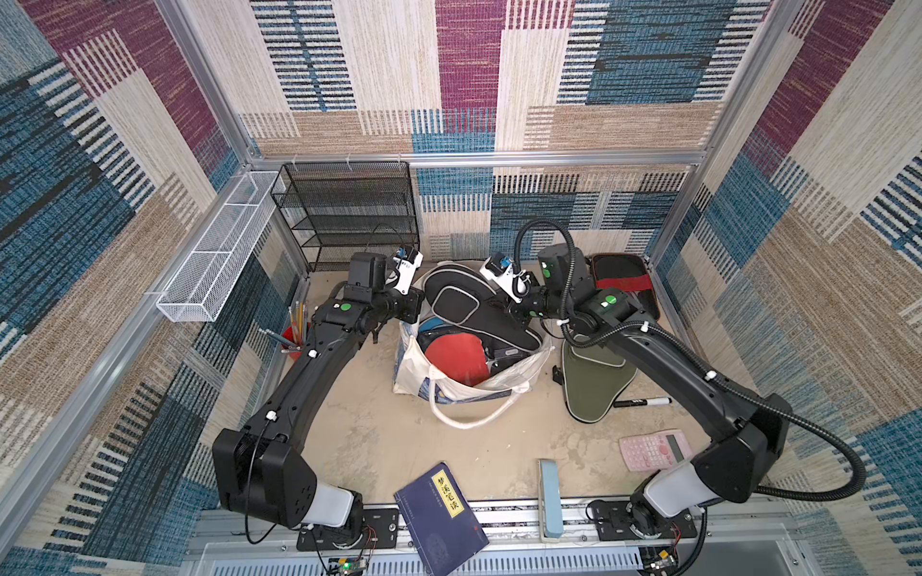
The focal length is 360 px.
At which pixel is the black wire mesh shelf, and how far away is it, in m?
(362, 210), 1.117 m
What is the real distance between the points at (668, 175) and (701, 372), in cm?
77.7
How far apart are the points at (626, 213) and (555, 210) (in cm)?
22.8
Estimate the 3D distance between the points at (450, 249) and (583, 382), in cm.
59.6
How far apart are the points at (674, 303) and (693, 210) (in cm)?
29.0
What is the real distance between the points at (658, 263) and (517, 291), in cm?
84.5
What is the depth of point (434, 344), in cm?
90.5
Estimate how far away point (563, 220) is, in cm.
115.5
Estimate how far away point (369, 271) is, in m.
0.601
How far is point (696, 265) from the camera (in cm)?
104.8
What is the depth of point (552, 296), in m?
0.610
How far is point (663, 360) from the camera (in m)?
0.480
